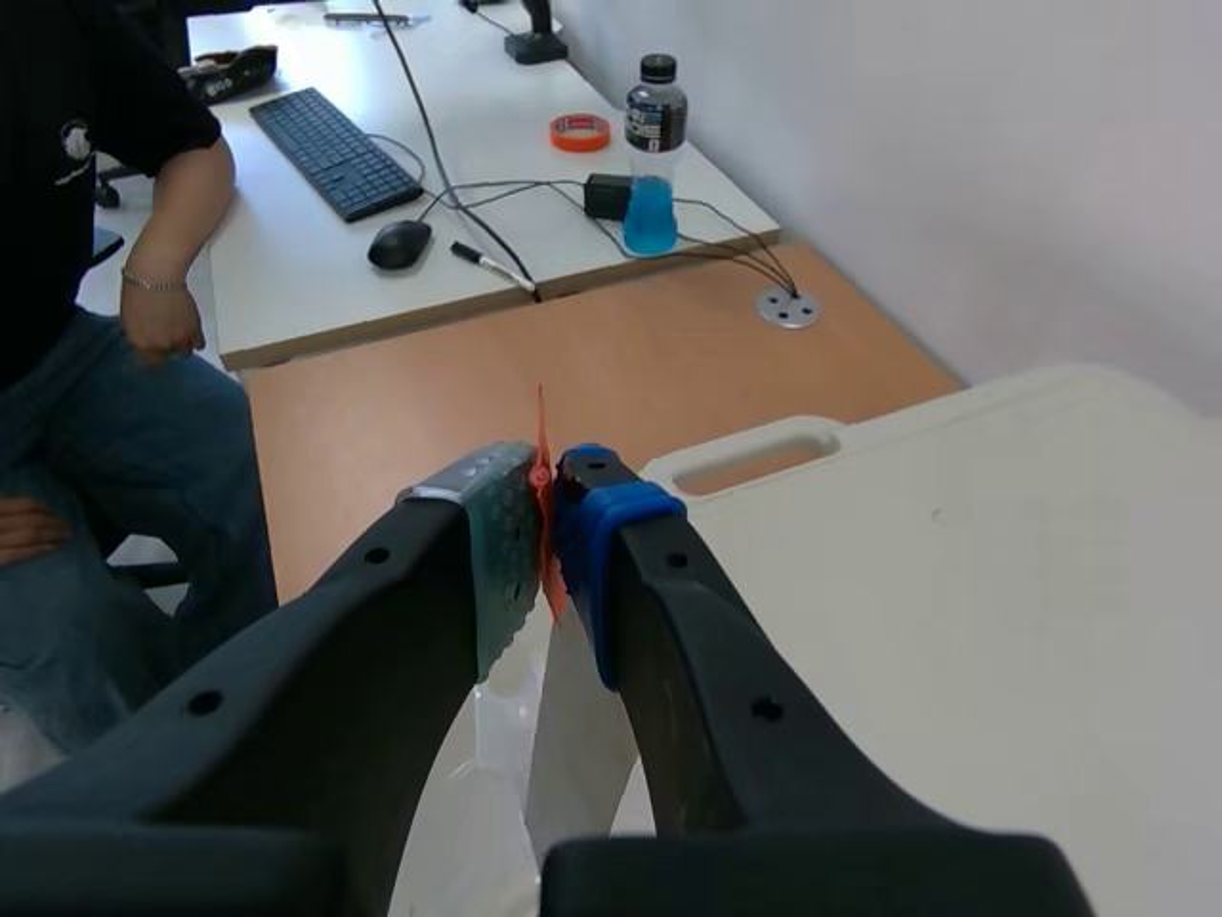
**Once the photo is flipped top to bottom, which side of the frame holds the handle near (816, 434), right or left?**
Right

**Sweeping your gaze up the frame from its lower edge, which would you notice first, the handle or the blue liquid?**
The handle

**If the goal is to get the handle farther from the photo's vertical midline, should I tap its left or right side?**
Left

